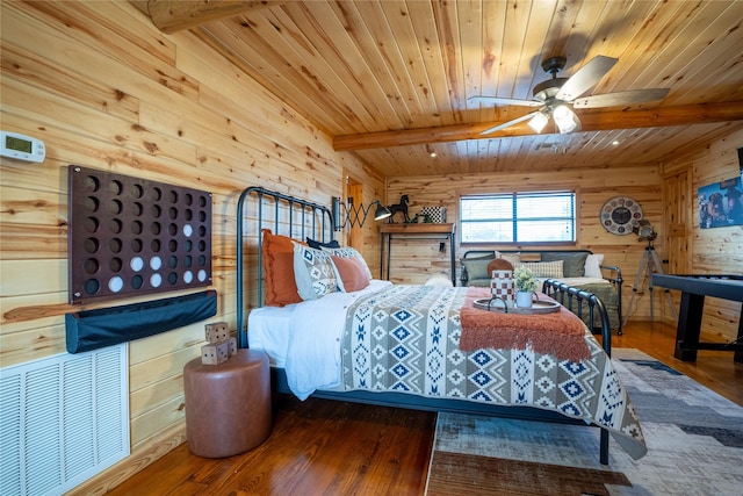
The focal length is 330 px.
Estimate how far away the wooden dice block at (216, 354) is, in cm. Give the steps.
Edges: (200, 353), (229, 353)
Actual span ≈ 14.9 cm
Span in the image = 229 - 200 = 29 px
Distance from the camera = focal length · actual span / span in the image = 330 · 14.9 / 29 = 169.6 cm
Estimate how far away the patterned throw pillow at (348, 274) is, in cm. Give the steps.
Edges: (335, 255), (351, 292)
Actual span ≈ 31.1 cm
Span in the image = √((351 - 335)² + (292 - 255)²) = 40 px
Distance from the camera = focal length · actual span / span in the image = 330 · 31.1 / 40 = 256.6 cm
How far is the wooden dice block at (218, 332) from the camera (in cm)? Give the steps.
Edges: (204, 332), (229, 332)
Actual span ≈ 13.6 cm
Span in the image = 229 - 204 = 25 px
Distance from the camera = focal length · actual span / span in the image = 330 · 13.6 / 25 = 179.5 cm
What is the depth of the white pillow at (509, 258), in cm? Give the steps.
Edges: (496, 257), (520, 259)
Actual span ≈ 36.2 cm
Span in the image = √((520 - 496)² + (259 - 257)²) = 24 px
Distance from the camera = focal length · actual span / span in the image = 330 · 36.2 / 24 = 497.8 cm
